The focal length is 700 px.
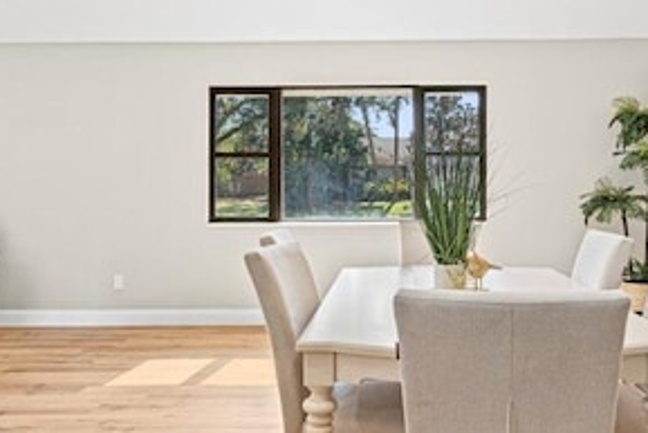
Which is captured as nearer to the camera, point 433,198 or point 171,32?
point 433,198

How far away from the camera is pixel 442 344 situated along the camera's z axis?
1.45 meters

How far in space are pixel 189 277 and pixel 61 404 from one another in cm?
197

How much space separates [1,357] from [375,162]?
301 centimetres

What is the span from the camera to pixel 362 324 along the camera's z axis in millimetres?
2089

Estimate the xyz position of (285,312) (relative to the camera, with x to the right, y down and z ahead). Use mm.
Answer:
(-109, 288, 2130)

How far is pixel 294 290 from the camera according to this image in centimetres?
244

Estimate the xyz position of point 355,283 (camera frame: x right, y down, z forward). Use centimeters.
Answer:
(14, 27, 289)

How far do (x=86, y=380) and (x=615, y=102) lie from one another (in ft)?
13.5

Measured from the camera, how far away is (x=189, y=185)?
5.62m

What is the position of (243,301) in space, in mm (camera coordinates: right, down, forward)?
(-627, 670, 5640)

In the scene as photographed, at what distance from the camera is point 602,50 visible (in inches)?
209

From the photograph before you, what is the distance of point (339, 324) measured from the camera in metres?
2.09

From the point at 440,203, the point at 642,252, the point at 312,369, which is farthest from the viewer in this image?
the point at 642,252

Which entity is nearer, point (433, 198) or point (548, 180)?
point (433, 198)

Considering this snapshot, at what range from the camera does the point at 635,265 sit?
16.3 ft

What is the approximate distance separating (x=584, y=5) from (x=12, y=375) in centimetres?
451

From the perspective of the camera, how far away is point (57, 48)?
5633 millimetres

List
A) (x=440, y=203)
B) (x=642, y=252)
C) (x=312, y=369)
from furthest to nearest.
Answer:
(x=642, y=252), (x=440, y=203), (x=312, y=369)

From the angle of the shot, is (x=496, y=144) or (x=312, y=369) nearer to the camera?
(x=312, y=369)

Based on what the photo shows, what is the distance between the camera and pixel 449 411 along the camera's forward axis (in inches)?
58.7

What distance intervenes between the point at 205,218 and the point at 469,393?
4.35 m

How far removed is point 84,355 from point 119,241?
1.15 meters
